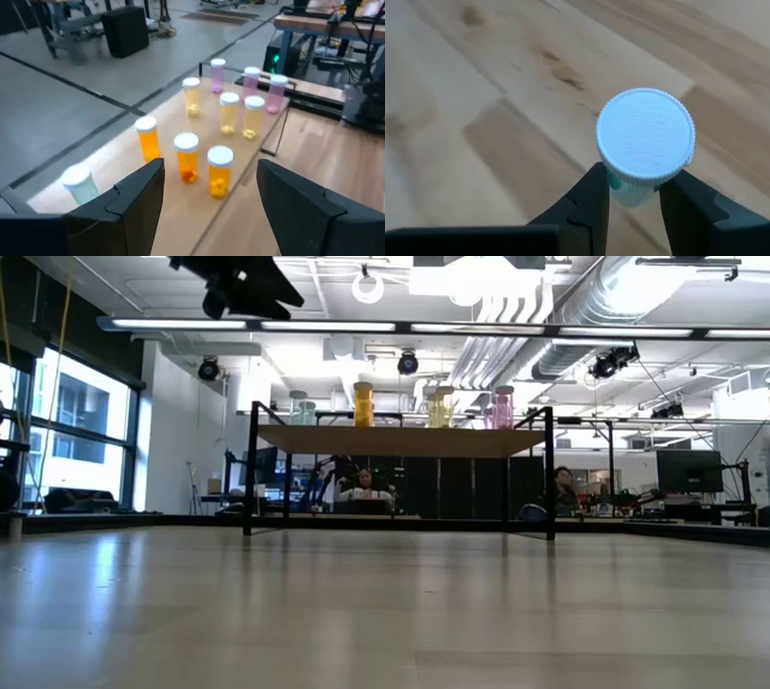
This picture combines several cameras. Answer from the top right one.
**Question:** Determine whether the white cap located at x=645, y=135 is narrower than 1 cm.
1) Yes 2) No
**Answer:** 2

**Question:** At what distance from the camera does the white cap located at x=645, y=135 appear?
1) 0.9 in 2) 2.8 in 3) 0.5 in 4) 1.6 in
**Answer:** 2

